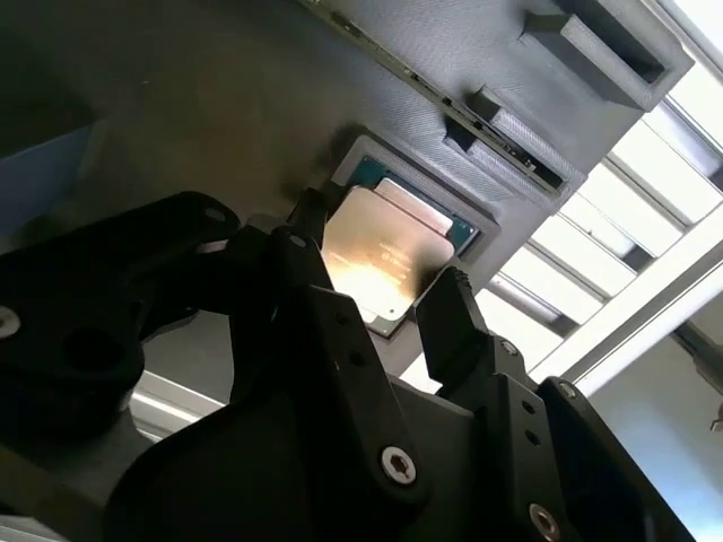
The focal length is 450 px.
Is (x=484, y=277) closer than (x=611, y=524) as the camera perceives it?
No

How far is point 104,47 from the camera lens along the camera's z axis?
0.129 m

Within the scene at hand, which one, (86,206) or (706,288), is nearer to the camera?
(86,206)

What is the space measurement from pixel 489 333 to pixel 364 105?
0.259 feet

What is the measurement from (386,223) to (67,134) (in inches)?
3.80

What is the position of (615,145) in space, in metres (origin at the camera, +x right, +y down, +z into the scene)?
(0.085, -0.042, 0.149)

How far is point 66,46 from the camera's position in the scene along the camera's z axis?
0.129m

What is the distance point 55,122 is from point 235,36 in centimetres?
5.7

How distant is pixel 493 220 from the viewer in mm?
151

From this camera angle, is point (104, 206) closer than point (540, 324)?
Yes

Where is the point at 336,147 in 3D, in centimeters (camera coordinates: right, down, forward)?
(-0.8, -4.0, 14.6)

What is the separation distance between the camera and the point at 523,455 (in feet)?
0.253

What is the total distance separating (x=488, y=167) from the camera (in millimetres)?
126

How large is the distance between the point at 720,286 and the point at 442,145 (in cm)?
13.7

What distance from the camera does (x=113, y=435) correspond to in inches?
2.48

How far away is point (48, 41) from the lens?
0.128m

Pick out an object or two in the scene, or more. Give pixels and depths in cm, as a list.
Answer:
- cpu [390, 254]: 15.0 cm

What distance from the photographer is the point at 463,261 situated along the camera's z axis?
159 mm
